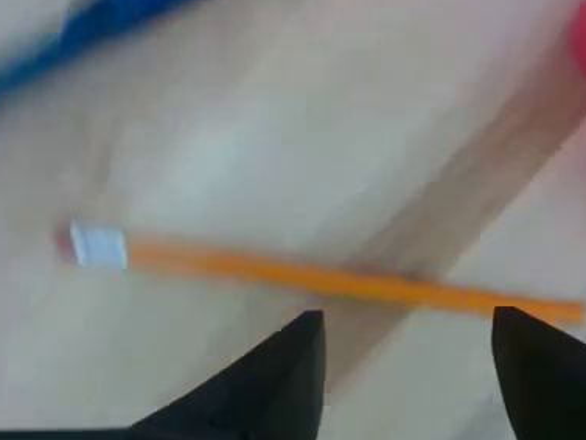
[request] How far does the camera sit from the orange pencil at x=327, y=279, in millimeters? Answer in JSON.
[reply] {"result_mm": 167}
[request] Give me the depth of pixel x=154, y=358. Give it in millimeters. Answer in JSON.
[reply] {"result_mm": 161}
[request] Please tell me the depth of pixel x=364, y=347 as seen from the camera. Give it in millimeters. Answer in JSON.
[reply] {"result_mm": 168}
[request] From where the camera stands, is pixel x=177, y=366 or pixel x=268, y=417 closer? Answer in JSON.
[reply] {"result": "pixel x=268, y=417"}
[request] What distance is pixel x=561, y=136 from the camera at, in millimeters? Answer in JSON.
[reply] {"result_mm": 177}
